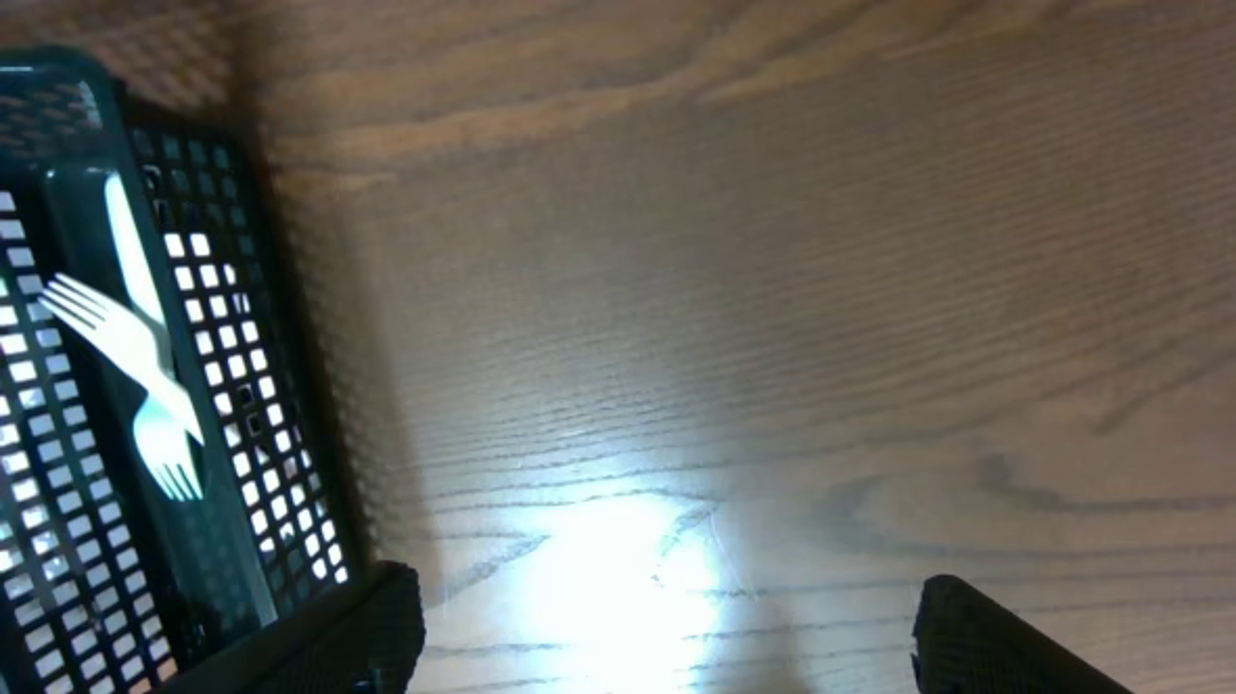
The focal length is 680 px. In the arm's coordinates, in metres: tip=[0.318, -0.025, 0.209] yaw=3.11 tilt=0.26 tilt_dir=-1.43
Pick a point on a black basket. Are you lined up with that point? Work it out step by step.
Black basket: at (147, 575)
Where the gripper would land: (687, 365)
Offset right in the image ≈ -0.266 m
Offset up in the image ≈ -0.108 m
Image right, in the arm's axes = (cos(yaw), sin(yaw)) = (cos(3.11), sin(3.11)) = (-1.000, 0.032)
Image up, in the arm's axes = (-sin(yaw), cos(yaw)) = (-0.032, -1.000)
Move = offset right × image right + offset up × image up = -0.266 × (-1.000, 0.032) + (-0.108) × (-0.032, -1.000) = (0.269, 0.099) m
Goal = tip + move = (0.318, -0.025) + (0.269, 0.099) = (0.587, 0.074) m
Length of the move = √(0.269² + 0.099²) = 0.287 m
Lined up (within 0.02 m)? 0.287 ≥ 0.02, so no
